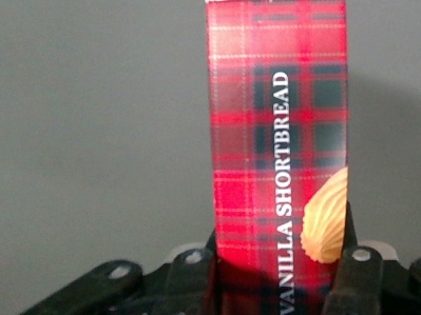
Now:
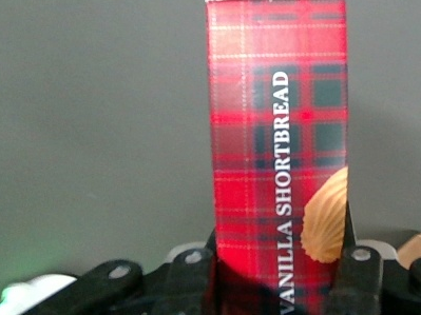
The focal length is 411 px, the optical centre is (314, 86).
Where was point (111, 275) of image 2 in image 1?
on the gripper
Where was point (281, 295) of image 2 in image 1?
moved
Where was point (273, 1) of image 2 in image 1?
moved
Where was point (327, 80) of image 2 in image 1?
moved
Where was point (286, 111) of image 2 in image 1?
moved
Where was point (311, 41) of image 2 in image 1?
moved
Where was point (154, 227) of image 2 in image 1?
hidden
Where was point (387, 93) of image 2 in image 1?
out of view
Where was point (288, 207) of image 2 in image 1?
moved
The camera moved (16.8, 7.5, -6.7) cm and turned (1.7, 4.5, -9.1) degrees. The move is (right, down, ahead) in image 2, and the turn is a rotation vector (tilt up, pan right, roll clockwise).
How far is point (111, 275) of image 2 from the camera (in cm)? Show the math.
In image 1: it moves with the camera, so can't triangulate
Depth by eye ≈ 10.5 cm
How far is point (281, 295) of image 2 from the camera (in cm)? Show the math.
In image 1: it moved, so can't triangulate
Depth by eye ≈ 12.1 cm
